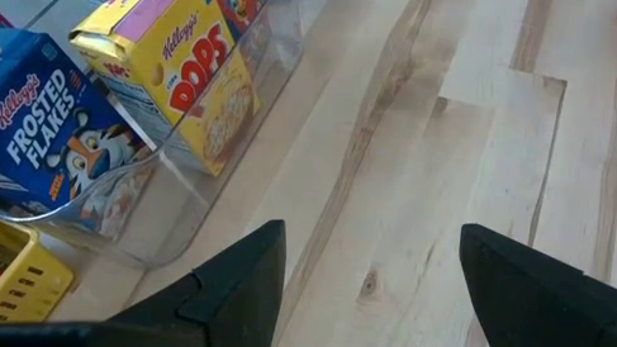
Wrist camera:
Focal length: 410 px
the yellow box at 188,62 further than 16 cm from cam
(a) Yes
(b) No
(a) Yes
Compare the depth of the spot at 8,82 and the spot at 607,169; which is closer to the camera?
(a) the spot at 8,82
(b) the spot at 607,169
(a) the spot at 8,82
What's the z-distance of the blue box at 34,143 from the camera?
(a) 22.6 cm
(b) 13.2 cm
(a) 22.6 cm
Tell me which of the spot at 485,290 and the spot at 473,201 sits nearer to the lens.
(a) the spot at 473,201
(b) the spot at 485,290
(b) the spot at 485,290
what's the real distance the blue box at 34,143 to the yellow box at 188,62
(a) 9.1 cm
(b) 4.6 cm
(a) 9.1 cm
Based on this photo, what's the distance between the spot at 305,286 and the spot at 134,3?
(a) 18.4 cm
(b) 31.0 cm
(a) 18.4 cm
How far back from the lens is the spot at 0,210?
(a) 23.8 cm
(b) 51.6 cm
(a) 23.8 cm
